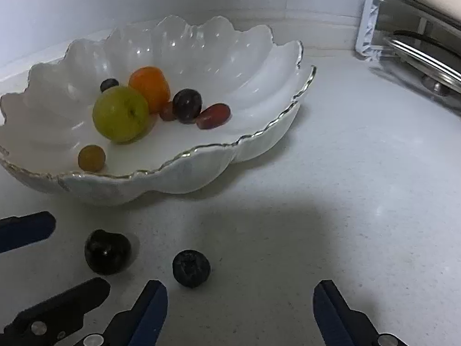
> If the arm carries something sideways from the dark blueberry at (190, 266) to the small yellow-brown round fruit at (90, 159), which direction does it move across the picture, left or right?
Left.
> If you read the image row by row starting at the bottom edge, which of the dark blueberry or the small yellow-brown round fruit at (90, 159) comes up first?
The dark blueberry.
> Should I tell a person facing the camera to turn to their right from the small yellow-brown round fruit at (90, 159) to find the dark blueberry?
No.
